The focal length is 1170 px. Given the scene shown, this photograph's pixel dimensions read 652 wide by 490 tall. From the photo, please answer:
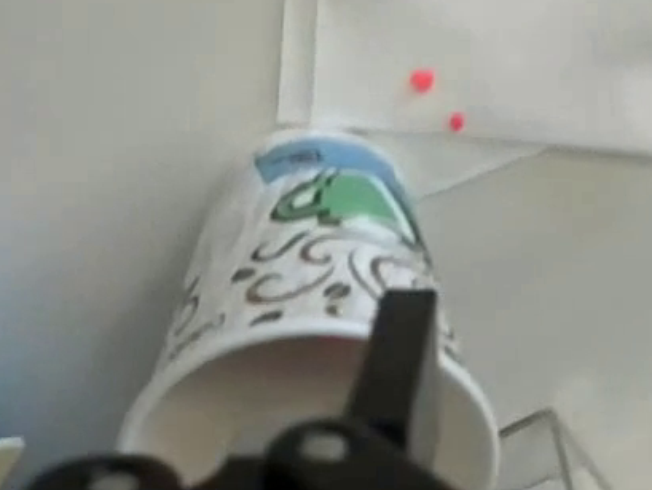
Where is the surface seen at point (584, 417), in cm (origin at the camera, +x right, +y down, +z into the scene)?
(9.6, 6.4, 42.6)

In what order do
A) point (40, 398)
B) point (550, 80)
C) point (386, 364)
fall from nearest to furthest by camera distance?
point (386, 364) < point (550, 80) < point (40, 398)

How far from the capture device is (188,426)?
0.301m

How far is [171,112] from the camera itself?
352 mm

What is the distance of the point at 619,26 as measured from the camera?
33.5 cm

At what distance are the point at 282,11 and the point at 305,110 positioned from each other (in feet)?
0.104

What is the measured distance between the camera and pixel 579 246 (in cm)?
38.2

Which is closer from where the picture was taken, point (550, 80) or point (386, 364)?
point (386, 364)

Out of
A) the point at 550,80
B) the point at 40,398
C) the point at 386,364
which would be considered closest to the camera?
the point at 386,364

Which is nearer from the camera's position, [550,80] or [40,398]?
[550,80]

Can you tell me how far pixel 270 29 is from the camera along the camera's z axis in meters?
0.337

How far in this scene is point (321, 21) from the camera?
0.335 metres

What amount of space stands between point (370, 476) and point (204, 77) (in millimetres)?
244

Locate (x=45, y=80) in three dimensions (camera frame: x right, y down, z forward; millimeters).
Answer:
(-77, -46, 345)

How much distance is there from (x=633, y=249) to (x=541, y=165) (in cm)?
4.9

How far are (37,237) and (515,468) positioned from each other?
19.0 cm

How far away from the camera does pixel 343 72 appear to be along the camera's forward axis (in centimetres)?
34.4

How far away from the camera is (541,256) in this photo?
383 millimetres

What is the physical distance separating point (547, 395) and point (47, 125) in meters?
0.193

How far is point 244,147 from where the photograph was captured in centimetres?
35.9

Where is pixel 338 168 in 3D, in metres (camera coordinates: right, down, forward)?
(0.004, -0.022, 0.331)

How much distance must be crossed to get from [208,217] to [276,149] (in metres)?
0.028
